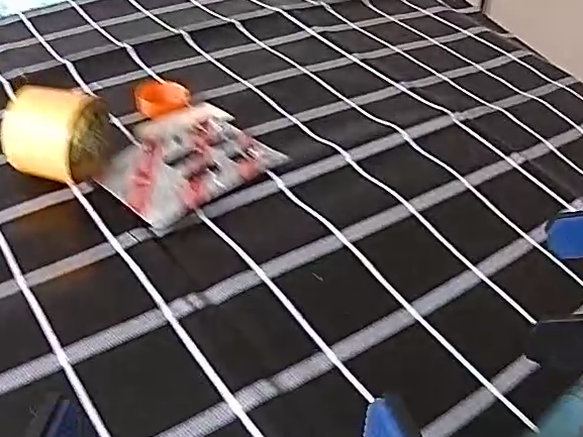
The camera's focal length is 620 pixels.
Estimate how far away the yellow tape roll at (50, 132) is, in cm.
32.0
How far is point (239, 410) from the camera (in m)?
0.230
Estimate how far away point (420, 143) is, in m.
0.367
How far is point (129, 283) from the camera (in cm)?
27.5
